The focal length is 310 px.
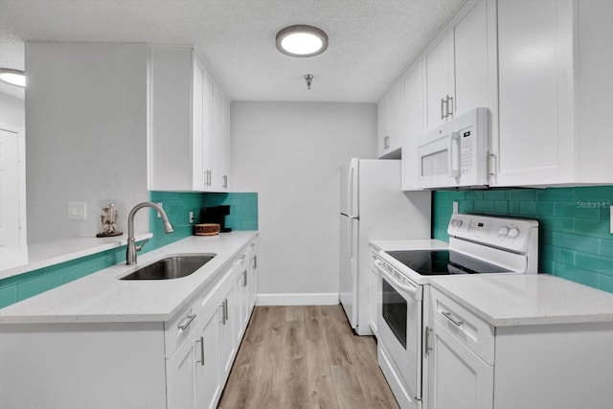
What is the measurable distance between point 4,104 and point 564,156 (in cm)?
468

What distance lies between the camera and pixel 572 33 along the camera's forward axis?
107cm

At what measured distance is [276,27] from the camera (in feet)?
6.48

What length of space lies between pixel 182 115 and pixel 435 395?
2.31m

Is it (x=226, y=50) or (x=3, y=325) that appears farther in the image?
(x=226, y=50)

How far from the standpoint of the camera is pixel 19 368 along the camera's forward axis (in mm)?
1078

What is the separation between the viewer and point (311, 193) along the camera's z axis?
3.65 m

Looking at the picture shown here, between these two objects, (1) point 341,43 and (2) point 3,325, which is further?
(1) point 341,43

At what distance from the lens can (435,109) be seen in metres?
2.08

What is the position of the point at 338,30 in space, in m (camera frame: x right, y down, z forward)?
(0.21, -1.13, 2.00)

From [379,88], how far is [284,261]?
2.17 metres

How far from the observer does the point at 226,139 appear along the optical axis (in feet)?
11.1

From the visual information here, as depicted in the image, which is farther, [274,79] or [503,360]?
[274,79]

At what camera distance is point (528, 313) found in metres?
1.06

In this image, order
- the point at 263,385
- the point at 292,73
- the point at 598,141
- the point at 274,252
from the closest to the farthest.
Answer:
the point at 598,141, the point at 263,385, the point at 292,73, the point at 274,252

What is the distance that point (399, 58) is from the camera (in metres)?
2.42

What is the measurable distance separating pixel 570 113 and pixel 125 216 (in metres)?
2.46

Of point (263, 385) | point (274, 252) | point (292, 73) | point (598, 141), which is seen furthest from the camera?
point (274, 252)

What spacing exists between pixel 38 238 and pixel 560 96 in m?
3.01

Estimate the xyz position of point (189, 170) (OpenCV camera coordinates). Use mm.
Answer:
(-861, -253, 2260)

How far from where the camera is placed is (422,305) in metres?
1.55

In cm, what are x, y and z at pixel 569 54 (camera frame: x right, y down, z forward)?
(92, -53, 108)

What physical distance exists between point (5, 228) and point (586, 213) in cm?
486
